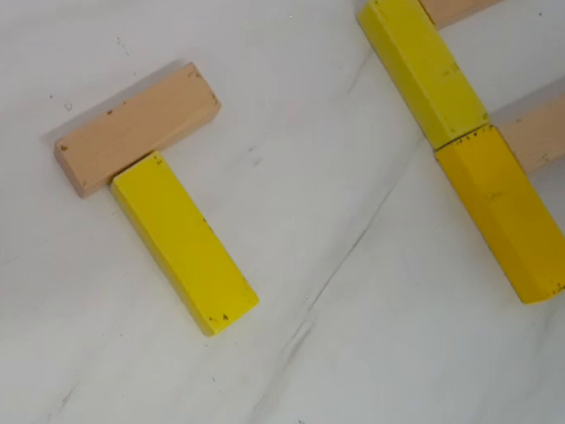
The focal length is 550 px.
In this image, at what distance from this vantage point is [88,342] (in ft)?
0.84

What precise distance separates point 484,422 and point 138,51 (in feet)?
0.85

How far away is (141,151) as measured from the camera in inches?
11.15

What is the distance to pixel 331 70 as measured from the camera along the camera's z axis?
0.36 m

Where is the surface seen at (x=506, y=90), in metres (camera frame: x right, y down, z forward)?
(0.121, -0.065, 0.403)

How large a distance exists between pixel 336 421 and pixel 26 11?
266 millimetres

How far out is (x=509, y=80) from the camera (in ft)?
1.33

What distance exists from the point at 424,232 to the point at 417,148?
0.05 meters

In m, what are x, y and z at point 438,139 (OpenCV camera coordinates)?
(0.079, -0.036, 0.364)

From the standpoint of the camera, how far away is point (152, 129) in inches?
11.36

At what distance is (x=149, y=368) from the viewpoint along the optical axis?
0.27m

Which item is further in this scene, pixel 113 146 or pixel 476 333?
pixel 476 333

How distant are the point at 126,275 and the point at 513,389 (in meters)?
0.21

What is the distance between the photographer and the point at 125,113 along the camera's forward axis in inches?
11.21

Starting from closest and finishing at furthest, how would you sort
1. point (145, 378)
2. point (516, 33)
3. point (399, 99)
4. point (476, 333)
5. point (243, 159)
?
point (145, 378)
point (243, 159)
point (476, 333)
point (399, 99)
point (516, 33)

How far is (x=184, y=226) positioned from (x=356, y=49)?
157mm

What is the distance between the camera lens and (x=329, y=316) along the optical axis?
1.028ft

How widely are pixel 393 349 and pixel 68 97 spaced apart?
21.3cm

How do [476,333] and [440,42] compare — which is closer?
[476,333]

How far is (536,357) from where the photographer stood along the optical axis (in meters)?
0.35

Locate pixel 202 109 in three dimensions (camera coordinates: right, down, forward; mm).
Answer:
(-43, -51, 303)

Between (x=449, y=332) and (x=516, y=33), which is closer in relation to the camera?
(x=449, y=332)

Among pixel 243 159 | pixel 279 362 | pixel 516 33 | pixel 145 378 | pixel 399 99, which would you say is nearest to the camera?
pixel 145 378
